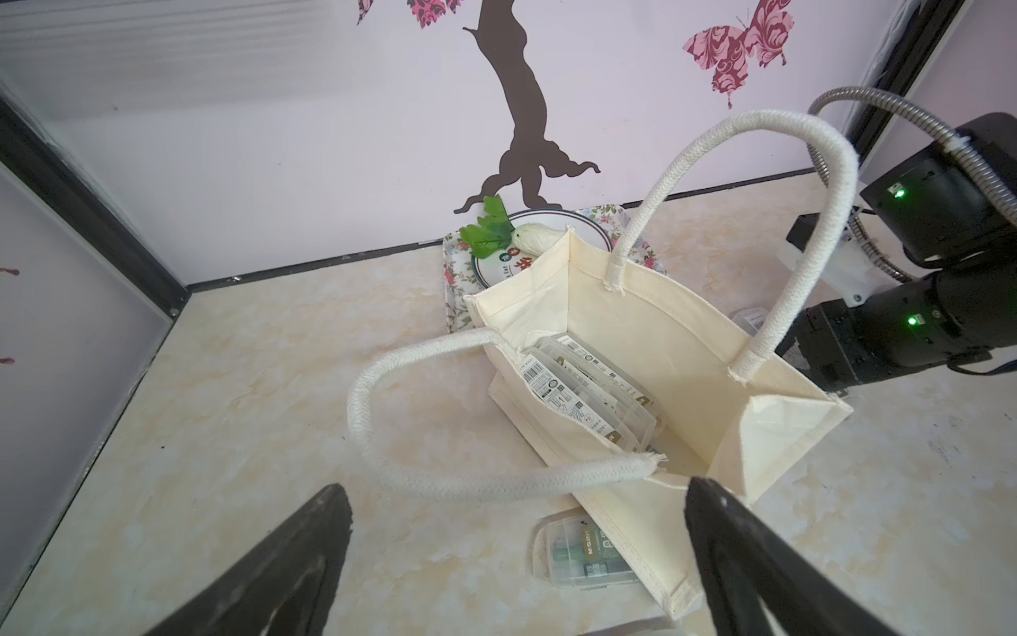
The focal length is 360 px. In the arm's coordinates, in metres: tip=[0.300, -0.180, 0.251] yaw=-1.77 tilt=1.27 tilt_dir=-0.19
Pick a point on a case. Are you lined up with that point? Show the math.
Case: at (583, 555)
Where the gripper would land if lowered vertically: (533, 626)
Gap right in the image ≈ 0.041 m
Gap up in the image ≈ 0.037 m
Image right, in the arm's axes = (cos(yaw), sin(yaw)) = (cos(-1.77), sin(-1.77)) = (-0.198, -0.980)
Image up, in the arm's axes = (-sin(yaw), cos(yaw)) = (0.980, -0.198)
Move = gap right × image right + gap up × image up = 0.041 × (-0.198, -0.980) + 0.037 × (0.980, -0.198) = (0.028, -0.048) m
New position = tip + move = (0.300, -0.180) + (0.028, -0.048) = (0.328, -0.228) m
Length of the move = √(0.028² + (-0.048)²) = 0.056 m
Lined up (within 0.02 m)? 0.056 ≥ 0.02, so no
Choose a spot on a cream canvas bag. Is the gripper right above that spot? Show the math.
Cream canvas bag: at (660, 341)
Where the gripper would land if lowered vertically: (533, 626)
Gap right in the image ≈ 0.119 m
Gap up in the image ≈ 0.165 m
Image right, in the arm's axes = (cos(yaw), sin(yaw)) = (cos(-1.77), sin(-1.77)) = (-0.198, -0.980)
Image up, in the arm's axes = (-sin(yaw), cos(yaw)) = (0.980, -0.198)
Move = gap right × image right + gap up × image up = 0.119 × (-0.198, -0.980) + 0.165 × (0.980, -0.198) = (0.138, -0.149) m
New position = tip + move = (0.300, -0.180) + (0.138, -0.149) = (0.438, -0.329) m
Length of the move = √(0.138² + (-0.149)²) = 0.203 m
Lined up (within 0.02 m)? 0.203 ≥ 0.02, so no
